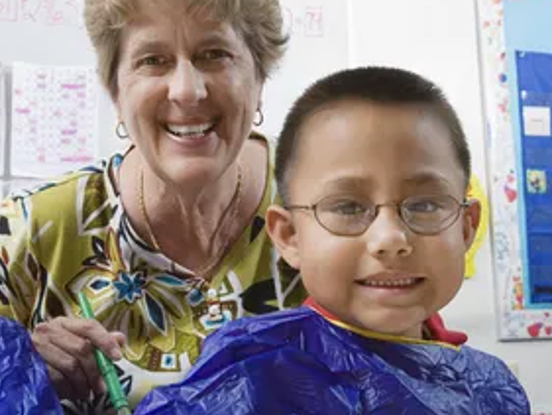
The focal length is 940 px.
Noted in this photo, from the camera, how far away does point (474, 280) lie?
2528mm

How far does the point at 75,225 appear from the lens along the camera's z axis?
4.47 ft

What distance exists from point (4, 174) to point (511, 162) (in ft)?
4.36

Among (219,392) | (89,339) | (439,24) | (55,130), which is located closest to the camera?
(219,392)

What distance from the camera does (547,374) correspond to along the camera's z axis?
256cm

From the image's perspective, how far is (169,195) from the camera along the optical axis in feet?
4.54

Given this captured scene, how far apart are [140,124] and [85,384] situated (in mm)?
360

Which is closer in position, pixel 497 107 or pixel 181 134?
pixel 181 134

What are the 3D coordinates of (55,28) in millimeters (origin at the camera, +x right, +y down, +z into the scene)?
(-528, -429, 2234)

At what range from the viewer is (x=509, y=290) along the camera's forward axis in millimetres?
2535

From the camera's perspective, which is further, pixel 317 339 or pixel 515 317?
pixel 515 317

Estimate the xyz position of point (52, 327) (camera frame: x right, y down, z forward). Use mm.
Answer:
(-295, 158, 1215)

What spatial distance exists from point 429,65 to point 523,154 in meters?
0.35

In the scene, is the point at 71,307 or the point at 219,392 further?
the point at 71,307

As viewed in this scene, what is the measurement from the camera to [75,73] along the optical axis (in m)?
2.22

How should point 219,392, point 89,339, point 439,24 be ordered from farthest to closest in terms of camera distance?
point 439,24, point 89,339, point 219,392

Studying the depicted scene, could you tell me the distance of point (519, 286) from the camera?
2.54 meters

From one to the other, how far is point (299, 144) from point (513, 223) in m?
1.70

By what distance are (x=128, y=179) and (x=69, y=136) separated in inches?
32.9

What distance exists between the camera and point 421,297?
0.89 meters

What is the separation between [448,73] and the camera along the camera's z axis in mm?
2575

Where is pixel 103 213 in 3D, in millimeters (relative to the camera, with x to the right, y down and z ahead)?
(-256, 9, 1375)

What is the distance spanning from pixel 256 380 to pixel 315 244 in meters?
0.14
